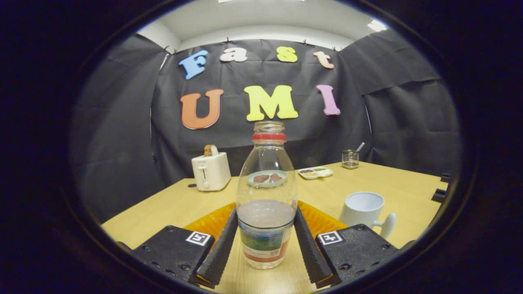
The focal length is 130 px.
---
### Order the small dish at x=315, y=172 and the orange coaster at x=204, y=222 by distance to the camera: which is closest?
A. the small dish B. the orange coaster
B. the orange coaster

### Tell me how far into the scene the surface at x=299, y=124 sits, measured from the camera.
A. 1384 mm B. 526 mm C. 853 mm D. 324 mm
C. 853 mm

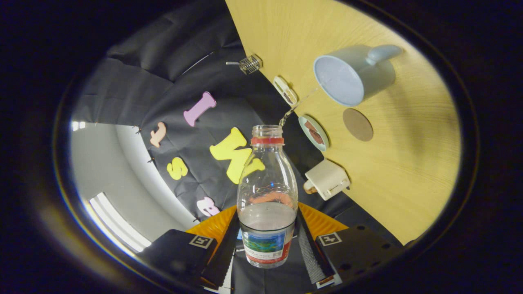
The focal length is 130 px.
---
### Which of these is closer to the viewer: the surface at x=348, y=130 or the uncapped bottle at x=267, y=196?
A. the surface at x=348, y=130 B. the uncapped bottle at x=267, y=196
B. the uncapped bottle at x=267, y=196

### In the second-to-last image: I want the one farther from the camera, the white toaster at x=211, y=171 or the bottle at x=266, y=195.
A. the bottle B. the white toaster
B. the white toaster

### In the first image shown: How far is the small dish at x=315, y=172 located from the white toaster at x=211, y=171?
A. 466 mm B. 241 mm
A. 466 mm

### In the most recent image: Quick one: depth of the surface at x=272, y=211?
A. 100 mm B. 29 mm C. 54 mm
A. 100 mm

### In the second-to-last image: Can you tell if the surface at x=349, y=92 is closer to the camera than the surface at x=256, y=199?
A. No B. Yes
A. No

